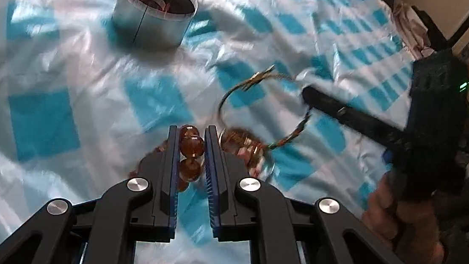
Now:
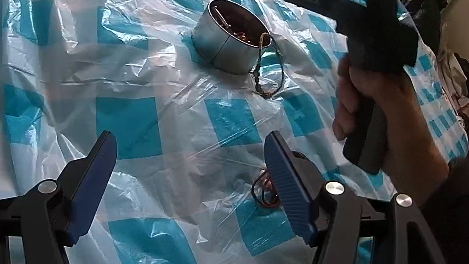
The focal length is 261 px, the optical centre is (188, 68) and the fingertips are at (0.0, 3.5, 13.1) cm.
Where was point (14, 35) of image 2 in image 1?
out of view
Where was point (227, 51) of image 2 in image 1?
[145, 28]
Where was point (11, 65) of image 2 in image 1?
out of view
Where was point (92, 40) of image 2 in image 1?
[1, 38]
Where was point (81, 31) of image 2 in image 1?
out of view
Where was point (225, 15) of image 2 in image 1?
out of view
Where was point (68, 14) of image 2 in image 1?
out of view
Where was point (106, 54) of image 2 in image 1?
[15, 50]
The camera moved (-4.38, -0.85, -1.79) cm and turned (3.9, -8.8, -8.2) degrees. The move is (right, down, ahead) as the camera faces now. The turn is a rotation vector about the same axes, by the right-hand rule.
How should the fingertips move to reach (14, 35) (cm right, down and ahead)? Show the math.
Same point in image 1: out of view, so can't triangulate
Depth by eye ~ 20.7 cm
Right of the camera ~ -16.5 cm
Down from the camera ~ -3.1 cm
Offset = (right, down, depth) - fingertips = (-16.5, -3.1, 20.7) - (0.0, 3.5, 13.1) = (-16.5, -6.6, 7.6) cm
Would closing now pinch that exact spot? no
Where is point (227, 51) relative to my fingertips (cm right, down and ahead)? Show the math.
Same point in image 1: (145, 28)
Lens distortion: small
With the camera's turn undone = (145, 28) rotated by (-3.9, 8.8, 8.2) degrees = (190, 44)
Shift in x = 190 - 227 = -37 px
Pixels from centre = 190 - 188 = 2 px
Depth = (focal length * move right - pixels from centre * move ahead) / shift = (261 * (-4.38) - 2 * (-1.79)) / (-37) = (-1143.18 - (-3.58)) / (-37) = -1139.6 / (-37) = 30.8 cm
Right of the camera = (x - centre x) * depth / focal length = (227 - 188) * 30.8 / 261 = 4.6 cm
Down from the camera = (y - centre y) * depth / focal length = (51 - 68) * 30.8 / 261 = -2.0 cm
Offset = (right, down, depth) - fingertips = (4.6, -2.0, 30.8) - (0.0, 3.5, 13.1) = (4.6, -5.5, 17.7) cm
Would closing now pinch that exact spot? no
